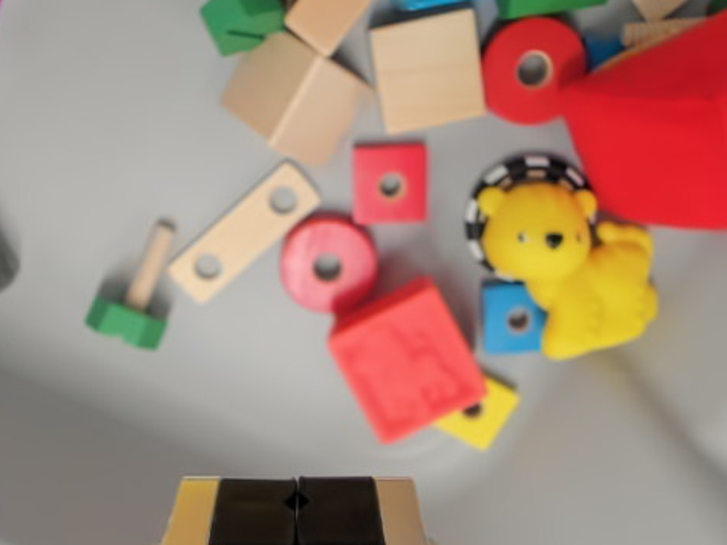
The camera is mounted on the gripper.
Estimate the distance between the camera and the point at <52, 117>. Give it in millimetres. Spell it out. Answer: three hundred sixty-five millimetres
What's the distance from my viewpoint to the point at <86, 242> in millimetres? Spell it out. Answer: three hundred eighty-one millimetres
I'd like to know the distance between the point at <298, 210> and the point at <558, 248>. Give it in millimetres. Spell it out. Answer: one hundred twenty-one millimetres
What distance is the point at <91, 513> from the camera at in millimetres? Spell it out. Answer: three hundred thirty-six millimetres
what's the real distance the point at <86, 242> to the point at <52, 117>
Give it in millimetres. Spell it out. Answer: sixty millimetres
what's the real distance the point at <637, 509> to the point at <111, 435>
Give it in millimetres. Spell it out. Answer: two hundred fifty millimetres
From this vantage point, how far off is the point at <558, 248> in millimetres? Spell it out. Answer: three hundred fifty-three millimetres
